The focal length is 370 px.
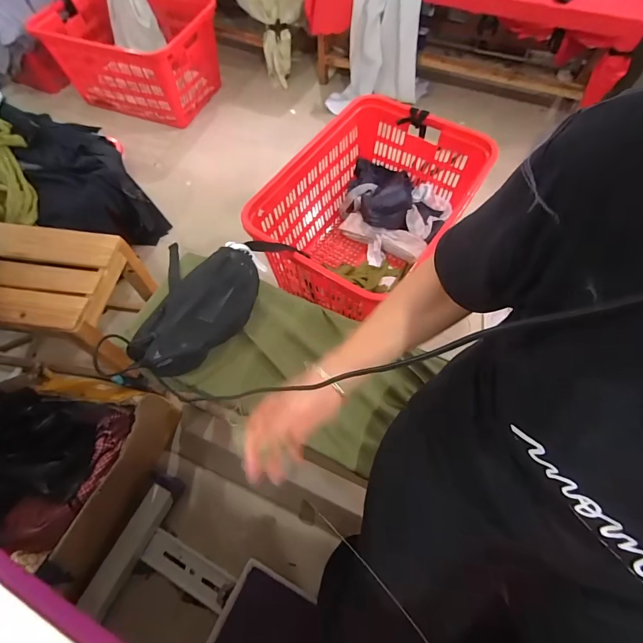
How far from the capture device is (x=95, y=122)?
5.218 ft

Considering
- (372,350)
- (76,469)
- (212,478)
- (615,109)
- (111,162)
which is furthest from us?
(111,162)

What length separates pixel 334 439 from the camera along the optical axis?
578mm

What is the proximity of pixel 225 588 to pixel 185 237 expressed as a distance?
3.382 ft

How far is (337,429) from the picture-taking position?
0.58m

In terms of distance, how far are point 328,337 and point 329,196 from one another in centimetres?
76.2

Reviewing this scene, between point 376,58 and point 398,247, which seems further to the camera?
point 376,58

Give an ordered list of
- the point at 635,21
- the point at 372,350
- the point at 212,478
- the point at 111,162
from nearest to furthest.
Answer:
the point at 372,350 → the point at 212,478 → the point at 111,162 → the point at 635,21

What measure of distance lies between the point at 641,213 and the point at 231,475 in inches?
38.60

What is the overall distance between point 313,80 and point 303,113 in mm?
291

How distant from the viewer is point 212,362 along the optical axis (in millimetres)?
644

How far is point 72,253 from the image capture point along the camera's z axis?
0.74 meters

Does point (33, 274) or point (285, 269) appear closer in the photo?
point (33, 274)

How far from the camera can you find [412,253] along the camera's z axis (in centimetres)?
122.0

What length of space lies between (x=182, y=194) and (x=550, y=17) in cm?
142.7

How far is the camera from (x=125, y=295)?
1.05 m

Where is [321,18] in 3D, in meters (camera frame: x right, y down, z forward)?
(-0.001, -1.150, 1.362)

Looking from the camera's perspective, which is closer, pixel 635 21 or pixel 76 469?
pixel 76 469

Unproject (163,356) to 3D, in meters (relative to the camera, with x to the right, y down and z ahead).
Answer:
(-0.253, 0.055, 0.594)

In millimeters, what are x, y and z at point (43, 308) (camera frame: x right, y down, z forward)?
(-525, -25, 690)

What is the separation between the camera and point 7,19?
50.07 inches

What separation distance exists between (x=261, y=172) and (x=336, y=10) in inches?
25.86

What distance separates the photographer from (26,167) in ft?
3.20
